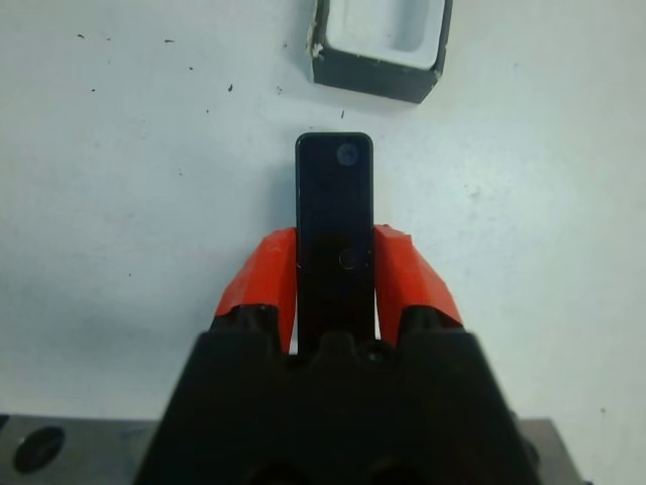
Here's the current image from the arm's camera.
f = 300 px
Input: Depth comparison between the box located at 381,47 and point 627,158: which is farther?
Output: point 627,158
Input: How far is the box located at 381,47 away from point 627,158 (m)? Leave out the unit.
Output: 0.132
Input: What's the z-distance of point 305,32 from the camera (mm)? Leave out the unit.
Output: 125
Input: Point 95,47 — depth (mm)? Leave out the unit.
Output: 117
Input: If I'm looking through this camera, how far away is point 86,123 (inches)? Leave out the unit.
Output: 4.7
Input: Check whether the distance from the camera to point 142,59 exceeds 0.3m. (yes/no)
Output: no
